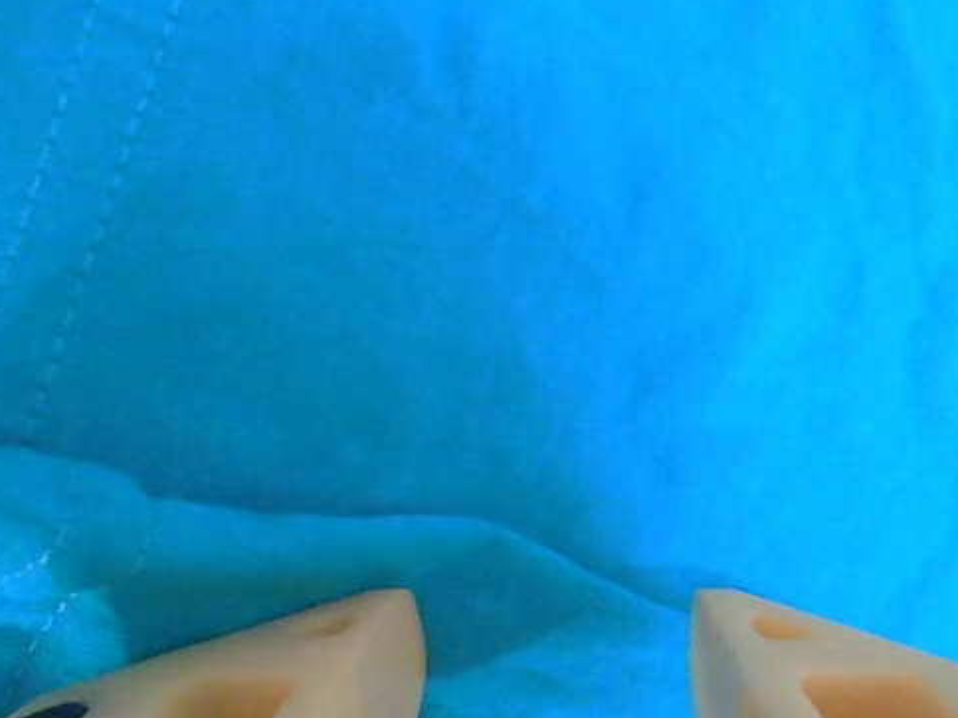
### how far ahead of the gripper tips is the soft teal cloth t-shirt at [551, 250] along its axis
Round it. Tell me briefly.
Around 0.02 m forward.

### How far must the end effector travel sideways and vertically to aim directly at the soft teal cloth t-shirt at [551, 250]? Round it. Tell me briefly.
Just 0.00 m to the right and 0.04 m up.

